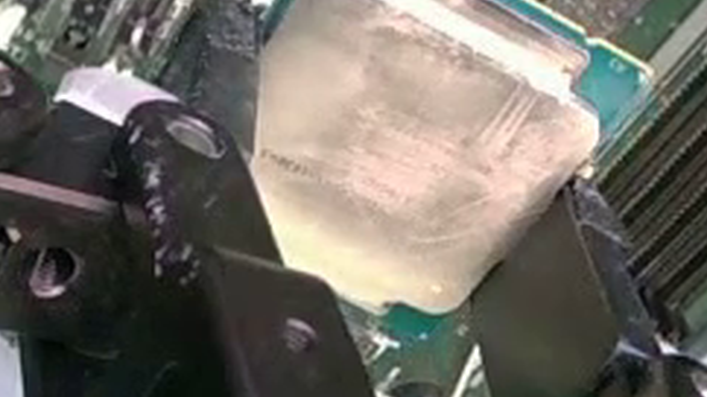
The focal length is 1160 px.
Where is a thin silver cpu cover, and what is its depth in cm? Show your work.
Pixel: (425, 124)
Edges: (265, 60), (536, 215)
Apparent size = √((536 - 265)² + (215 - 60)²) = 312 px
Real size ≈ 4.1 cm
Distance = focal length · real size / apparent size = 1160 · 4.1 / 312 = 15.2 cm
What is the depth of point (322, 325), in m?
0.09
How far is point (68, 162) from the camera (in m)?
0.11
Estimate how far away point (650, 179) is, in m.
0.25
